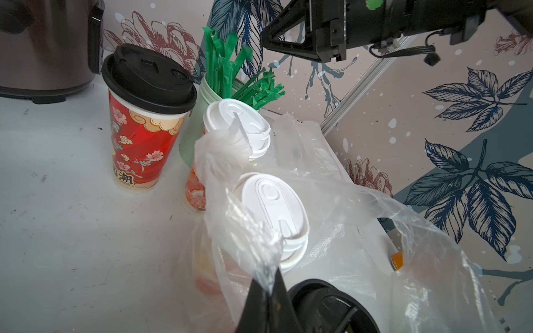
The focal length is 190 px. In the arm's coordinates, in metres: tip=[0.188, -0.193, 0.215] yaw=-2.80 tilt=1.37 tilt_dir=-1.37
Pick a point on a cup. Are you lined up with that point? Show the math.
Cup: at (152, 91)
Spot straight below the gripper: below the image
Offset right in the image ≈ -0.107 m
Offset up in the image ≈ 0.138 m
Image right, in the arm's axes = (cos(yaw), sin(yaw)) = (cos(-2.80), sin(-2.80)) = (-0.942, -0.335)
Image up, in the arm's axes = (-sin(yaw), cos(yaw)) = (0.335, -0.942)
Move = offset right × image right + offset up × image up = -0.107 × (-0.942, -0.335) + 0.138 × (0.335, -0.942) = (0.147, -0.094) m
Target = tip + move = (0.188, -0.193) + (0.147, -0.094) = (0.335, -0.287) m
Length of the move = √(0.147² + (-0.094)²) = 0.174 m
Lined up (within 0.02 m)? 0.174 ≥ 0.02, so no
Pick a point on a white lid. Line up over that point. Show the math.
White lid: at (219, 116)
Spot straight below the gripper: below the image
Offset right in the image ≈ -0.043 m
Offset up in the image ≈ 0.151 m
Image right, in the arm's axes = (cos(yaw), sin(yaw)) = (cos(-2.80), sin(-2.80)) = (-0.942, -0.335)
Image up, in the arm's axes = (-sin(yaw), cos(yaw)) = (0.335, -0.942)
Move = offset right × image right + offset up × image up = -0.043 × (-0.942, -0.335) + 0.151 × (0.335, -0.942) = (0.091, -0.128) m
Target = tip + move = (0.188, -0.193) + (0.091, -0.128) = (0.279, -0.321) m
Length of the move = √(0.091² + (-0.128)²) = 0.157 m
Lined up already (within 0.02 m)? 0.157 ≥ 0.02, so no
